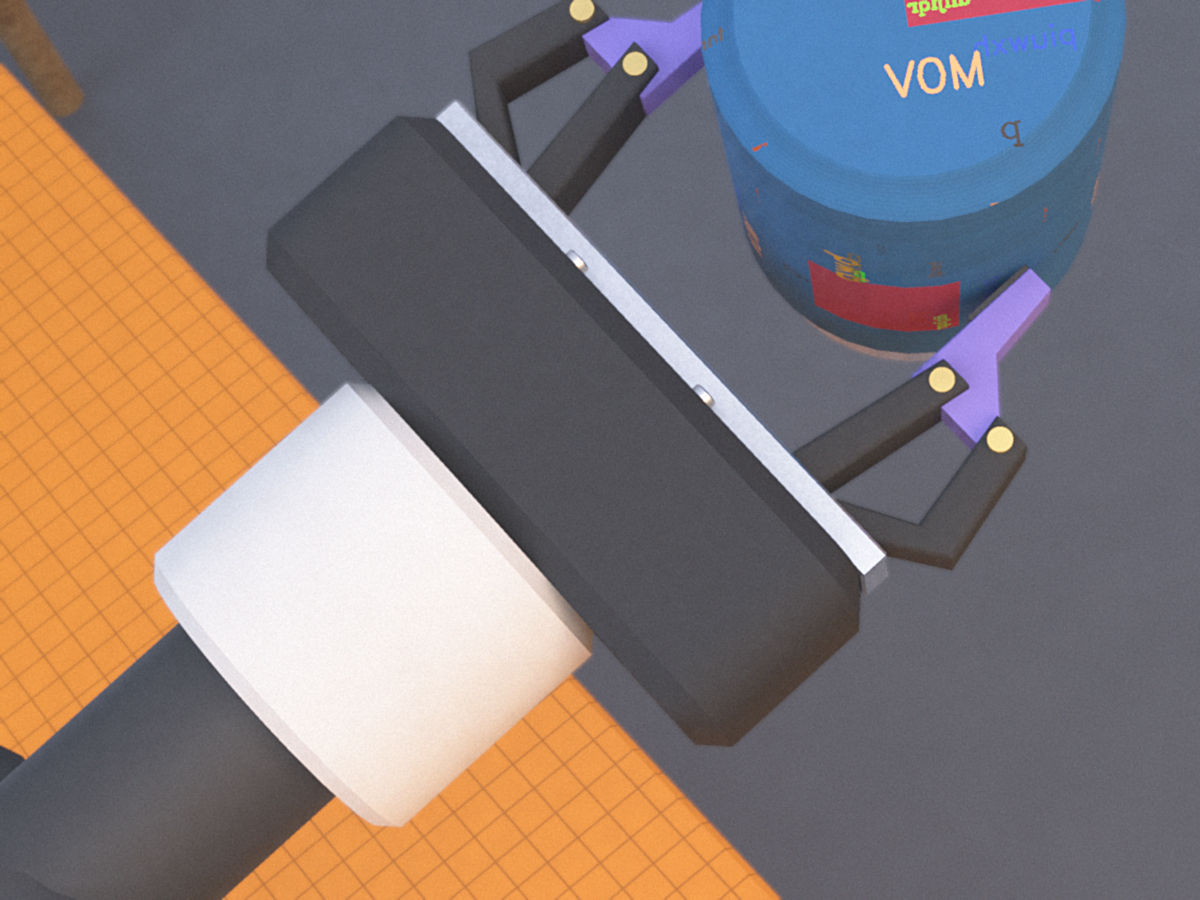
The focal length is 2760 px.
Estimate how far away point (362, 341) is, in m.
0.490
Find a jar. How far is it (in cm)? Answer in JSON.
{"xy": [911, 151], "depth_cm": 45.1}
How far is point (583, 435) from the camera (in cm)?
48.1
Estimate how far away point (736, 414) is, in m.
0.494
